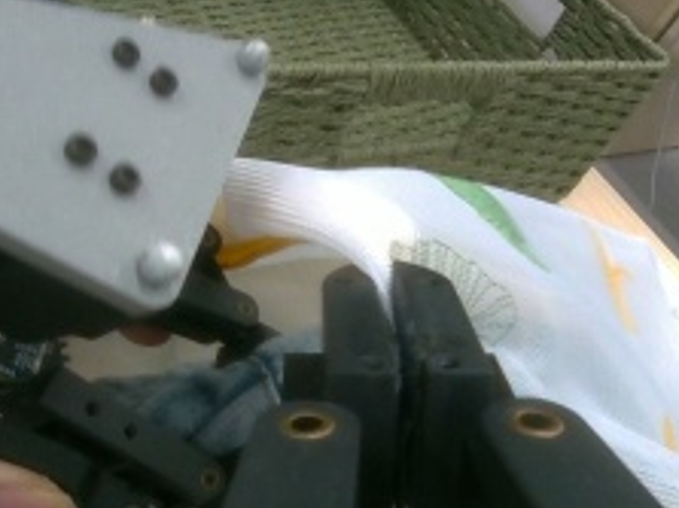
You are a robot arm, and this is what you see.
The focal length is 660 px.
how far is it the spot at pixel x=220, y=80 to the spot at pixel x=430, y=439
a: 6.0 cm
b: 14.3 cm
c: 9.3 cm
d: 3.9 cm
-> a: 6.0 cm
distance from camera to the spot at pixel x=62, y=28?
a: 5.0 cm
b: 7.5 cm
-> b: 7.5 cm
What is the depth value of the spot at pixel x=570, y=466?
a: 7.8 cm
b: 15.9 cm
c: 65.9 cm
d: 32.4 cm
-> a: 7.8 cm
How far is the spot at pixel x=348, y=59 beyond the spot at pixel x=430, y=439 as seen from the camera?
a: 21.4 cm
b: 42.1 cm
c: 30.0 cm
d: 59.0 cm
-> b: 42.1 cm
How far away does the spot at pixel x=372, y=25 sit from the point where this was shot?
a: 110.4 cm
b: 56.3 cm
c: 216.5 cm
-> b: 56.3 cm
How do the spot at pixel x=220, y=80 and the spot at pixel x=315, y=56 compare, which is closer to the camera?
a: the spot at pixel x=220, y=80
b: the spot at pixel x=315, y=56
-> a: the spot at pixel x=220, y=80
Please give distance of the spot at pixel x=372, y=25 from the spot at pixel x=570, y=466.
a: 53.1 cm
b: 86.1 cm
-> a: 53.1 cm
